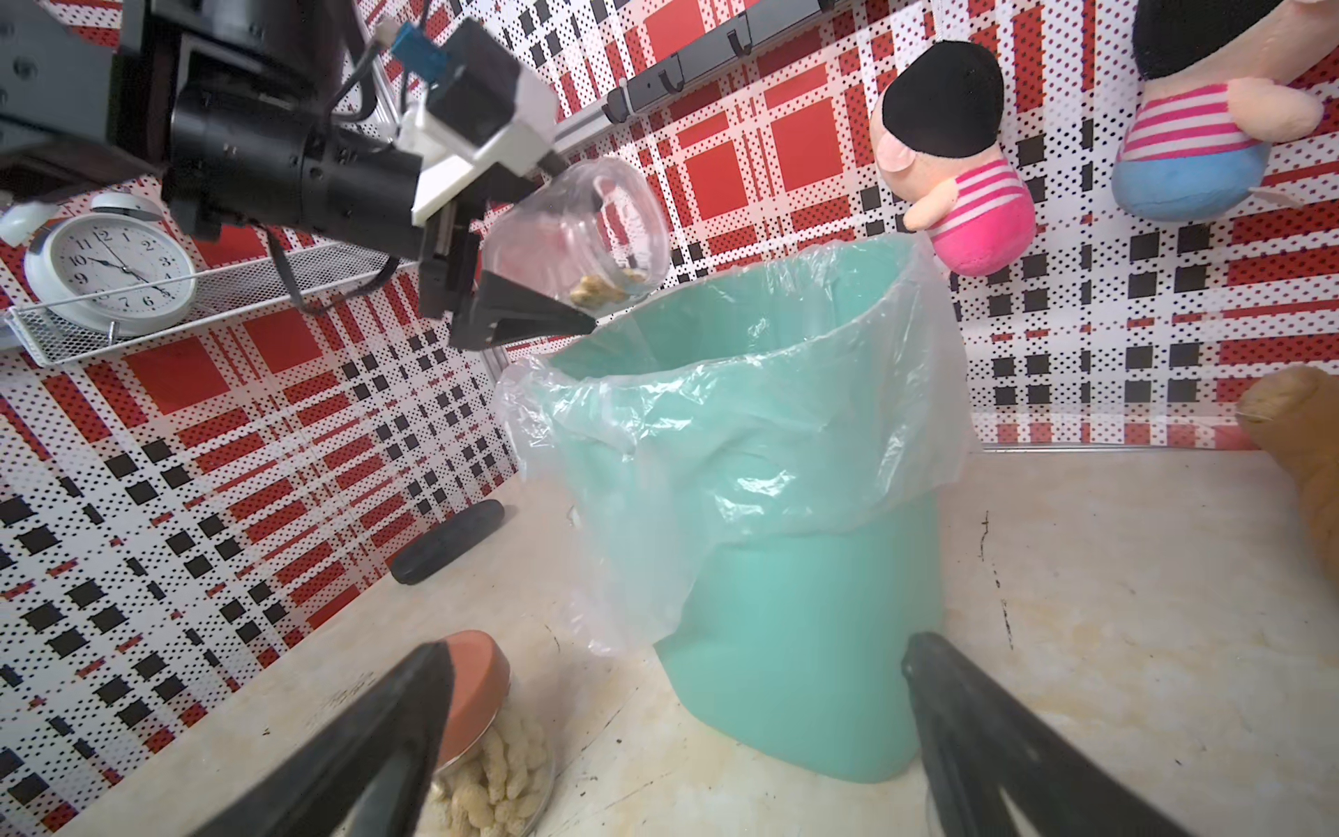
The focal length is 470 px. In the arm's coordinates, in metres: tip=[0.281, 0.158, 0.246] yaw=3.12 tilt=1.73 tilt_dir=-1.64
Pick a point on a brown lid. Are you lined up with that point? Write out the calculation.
Brown lid: pixel (481, 664)
Going straight down, the gripper lands: below the image
Error right in the image ≈ -0.164 m
Error up in the image ≈ 0.163 m
Image right, in the arm's axes = (cos(yaw), sin(yaw)) = (cos(3.12), sin(3.12)) = (-1.000, 0.022)
Image up, in the arm's axes = (-sin(yaw), cos(yaw)) = (-0.022, -1.000)
Move = error right × image right + error up × image up = -0.164 × (-1.000, 0.022) + 0.163 × (-0.022, -1.000) = (0.160, -0.167) m
Goal = tip + move = (0.281, 0.158) + (0.160, -0.167) = (0.441, -0.009) m
Length of the move = √(0.160² + (-0.167)²) = 0.231 m
Lined up (within 0.02 m)? 0.231 ≥ 0.02, so no
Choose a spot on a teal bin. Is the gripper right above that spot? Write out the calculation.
Teal bin: pixel (750, 428)
Going straight down, the gripper lands: below the image
Error right in the image ≈ 0.032 m
Error up in the image ≈ 0.103 m
Image right, in the arm's axes = (cos(yaw), sin(yaw)) = (cos(3.12), sin(3.12)) = (-1.000, 0.022)
Image up, in the arm's axes = (-sin(yaw), cos(yaw)) = (-0.022, -1.000)
Move = error right × image right + error up × image up = 0.032 × (-1.000, 0.022) + 0.103 × (-0.022, -1.000) = (-0.034, -0.102) m
Goal = tip + move = (0.281, 0.158) + (-0.034, -0.102) = (0.247, 0.056) m
Length of the move = √((-0.034)² + (-0.102)²) = 0.108 m
Lined up (within 0.02 m)? 0.108 ≥ 0.02, so no
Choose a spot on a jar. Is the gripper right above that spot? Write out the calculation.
Jar: pixel (490, 792)
Going straight down, the gripper lands: below the image
Error right in the image ≈ -0.175 m
Error up in the image ≈ 0.136 m
Image right, in the arm's axes = (cos(yaw), sin(yaw)) = (cos(3.12), sin(3.12)) = (-1.000, 0.022)
Image up, in the arm's axes = (-sin(yaw), cos(yaw)) = (-0.022, -1.000)
Move = error right × image right + error up × image up = -0.175 × (-1.000, 0.022) + 0.136 × (-0.022, -1.000) = (0.172, -0.140) m
Goal = tip + move = (0.281, 0.158) + (0.172, -0.140) = (0.453, 0.018) m
Length of the move = √(0.172² + (-0.140)²) = 0.222 m
Lined up (within 0.02 m)? 0.222 ≥ 0.02, so no
